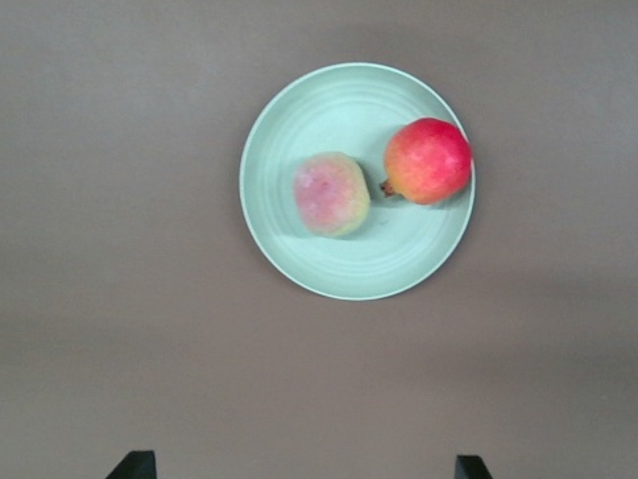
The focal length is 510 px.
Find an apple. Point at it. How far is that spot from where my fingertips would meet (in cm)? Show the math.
Where the fingertips would meet: pixel (309, 466), depth ≈ 16.4 cm
Apple: pixel (429, 160), depth ≈ 44.1 cm
Forward = object depth − fingertip depth = 44.1 − 16.4 = 27.7 cm
Right of the fingertips ≈ 8.5 cm
Down from the fingertips ≈ -16.4 cm
Total distance = √(forward² + right² + down²) = √(27.7² + 8.5² + (-16.4)²) = 33.3 cm
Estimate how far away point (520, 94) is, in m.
0.485
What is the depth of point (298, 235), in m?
0.521
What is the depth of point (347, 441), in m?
0.567
